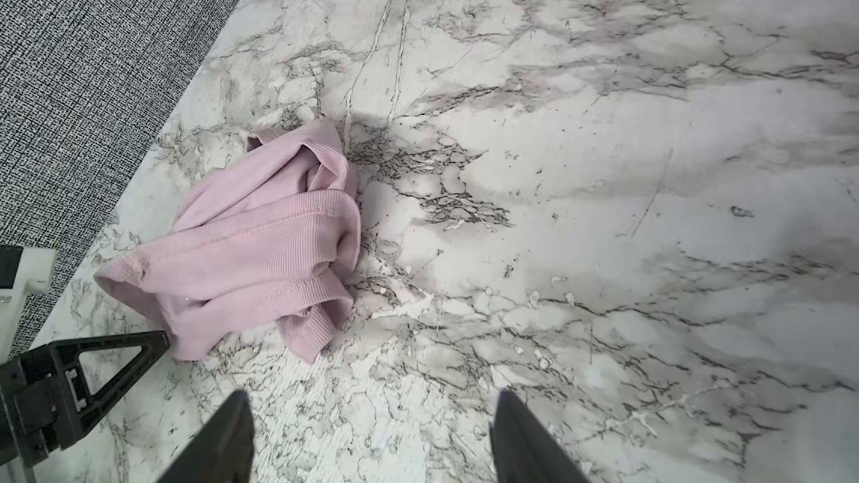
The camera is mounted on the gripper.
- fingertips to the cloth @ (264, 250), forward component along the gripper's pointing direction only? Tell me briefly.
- Something like 0.177 m.
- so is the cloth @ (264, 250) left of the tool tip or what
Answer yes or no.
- Yes.
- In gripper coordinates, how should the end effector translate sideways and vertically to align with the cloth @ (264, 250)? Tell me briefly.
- You'd move 0.075 m left and 0.082 m down.
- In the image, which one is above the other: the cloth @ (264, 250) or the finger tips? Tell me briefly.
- The cloth @ (264, 250) appears above the finger tips in the image.
